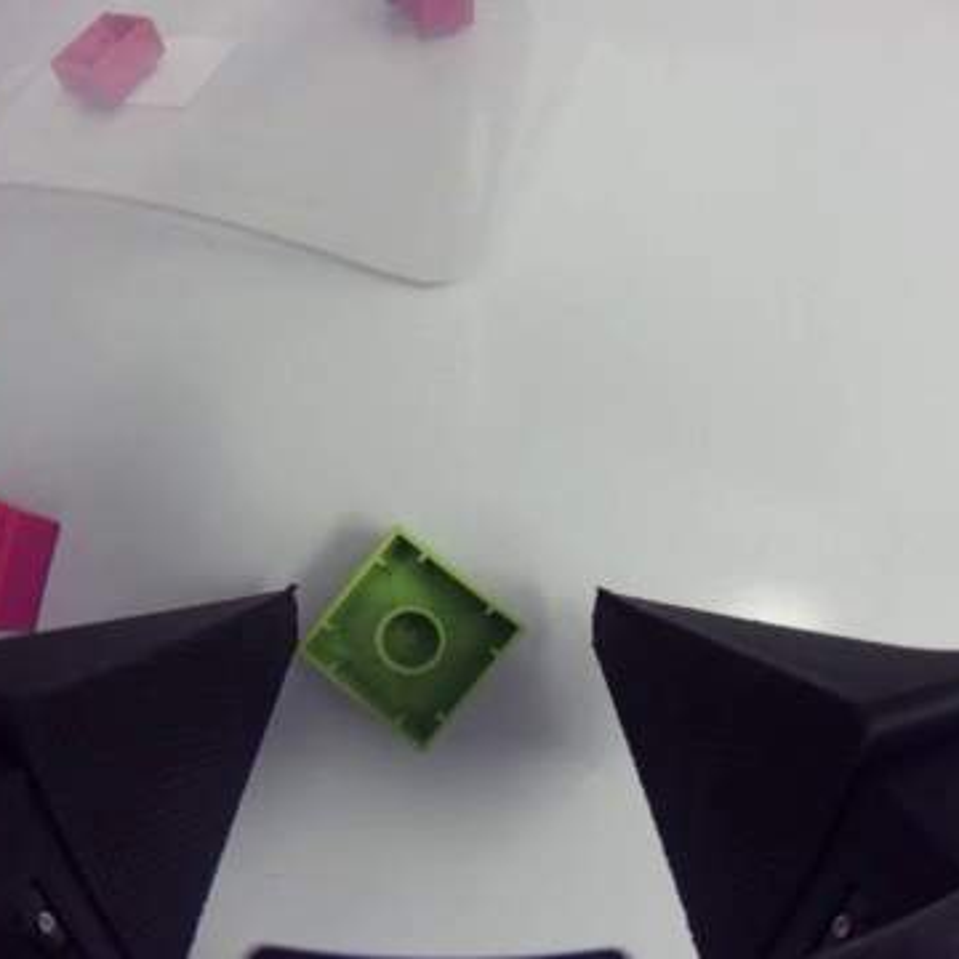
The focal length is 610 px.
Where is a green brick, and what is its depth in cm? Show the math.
Location: (408, 640)
Opposite edges: (344, 587), (473, 690)
Span in the image = sqrt((473 - 344)**2 + (690 - 587)**2) = 165 px
Real span ~ 3.2 cm
Distance from the camera = focal length * real span / span in the image = 610 * 3.2 / 165 = 11.8 cm
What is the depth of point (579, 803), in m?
0.119
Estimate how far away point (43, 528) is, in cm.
13.0
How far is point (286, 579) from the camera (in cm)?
13.4
